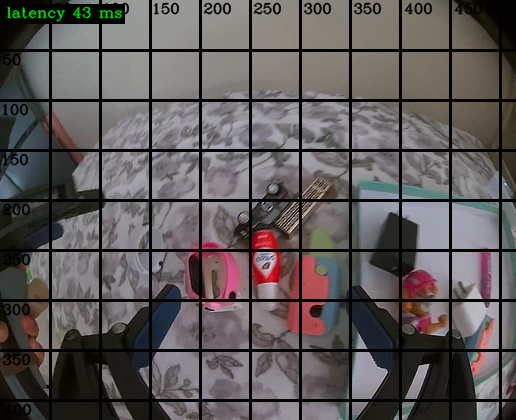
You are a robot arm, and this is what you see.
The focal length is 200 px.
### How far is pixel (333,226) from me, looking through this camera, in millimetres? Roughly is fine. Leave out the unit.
204

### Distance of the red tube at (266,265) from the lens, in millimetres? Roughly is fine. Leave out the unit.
178

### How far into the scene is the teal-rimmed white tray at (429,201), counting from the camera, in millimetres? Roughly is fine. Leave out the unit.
177

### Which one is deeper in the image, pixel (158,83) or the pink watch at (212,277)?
pixel (158,83)

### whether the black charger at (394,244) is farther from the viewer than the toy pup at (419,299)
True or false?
True.

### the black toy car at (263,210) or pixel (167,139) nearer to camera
black toy car at (263,210)

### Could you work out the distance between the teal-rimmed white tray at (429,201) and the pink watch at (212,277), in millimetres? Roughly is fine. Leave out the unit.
263

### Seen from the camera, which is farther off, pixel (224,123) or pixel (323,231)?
pixel (224,123)

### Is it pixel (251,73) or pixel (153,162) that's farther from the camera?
pixel (251,73)

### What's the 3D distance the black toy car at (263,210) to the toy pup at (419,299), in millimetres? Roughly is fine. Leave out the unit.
169

